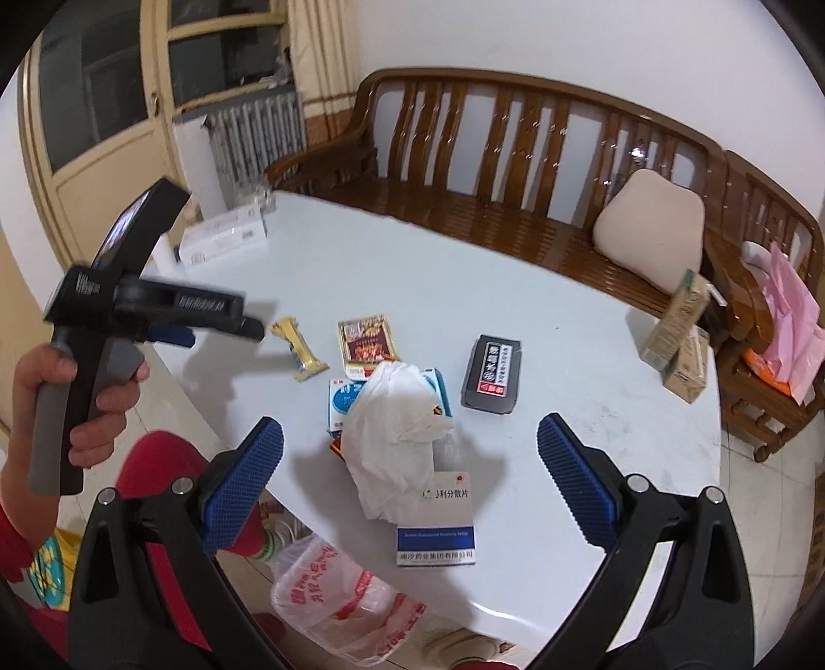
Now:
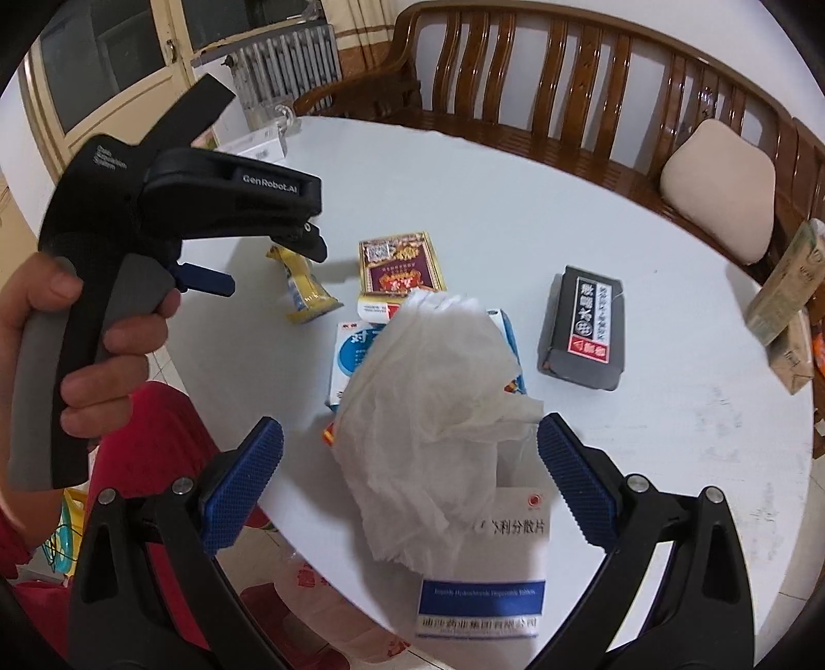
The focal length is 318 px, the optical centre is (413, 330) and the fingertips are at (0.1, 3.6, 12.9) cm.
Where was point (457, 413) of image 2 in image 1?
[408, 426]
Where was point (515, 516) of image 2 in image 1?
[448, 487]
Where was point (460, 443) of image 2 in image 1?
[411, 443]
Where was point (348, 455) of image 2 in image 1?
[350, 451]
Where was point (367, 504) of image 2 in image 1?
[360, 482]
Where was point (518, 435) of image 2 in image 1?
[442, 436]
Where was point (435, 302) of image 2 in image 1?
[392, 368]
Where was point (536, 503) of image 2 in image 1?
[461, 479]
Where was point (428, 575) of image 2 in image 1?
[400, 525]
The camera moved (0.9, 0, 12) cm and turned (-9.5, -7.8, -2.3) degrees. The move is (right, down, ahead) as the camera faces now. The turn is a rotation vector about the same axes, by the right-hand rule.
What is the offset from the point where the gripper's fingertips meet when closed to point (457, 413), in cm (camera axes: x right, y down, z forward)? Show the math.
Same point in image 1: (408, 426)
Lens distortion: small
With the camera's turn undone = (408, 426) rotated by (9.5, 7.8, 2.3) degrees = (448, 372)
Shift in y = 372 - 413 = -41 px
Pixels from centre = 372 - 330 = 42 px
Depth = (focal length * move down - pixels from centre * move ahead) / shift = (318 * 0 - 42 * 12) / (-41) = (0 - 504) / (-41) = -504 / (-41) = 12.3 cm
Right of the camera = (x - centre x) * depth / focal length = (457 - 413) * 12.3 / 318 = 1.7 cm
Down from the camera = (y - centre y) * depth / focal length = (413 - 330) * 12.3 / 318 = 3.2 cm
Offset = (right, down, depth) - fingertips = (1.7, 3.2, 12.3) - (0.1, 3.6, 12.9) = (1.6, -0.4, -0.6) cm
If I closed now, would that point be between the fingertips? yes
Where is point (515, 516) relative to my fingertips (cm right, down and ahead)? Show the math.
Same point in image 1: (448, 487)
Lens distortion: too large to triangulate
Depth ≈ 12.9 cm
Right of the camera ≈ 4.9 cm
Down from the camera ≈ 9.0 cm
Offset = (right, down, depth) - fingertips = (4.9, 9.0, 12.9) - (0.1, 3.6, 12.9) = (4.8, 5.4, 0.0) cm
If I closed now, would that point be between the fingertips? no
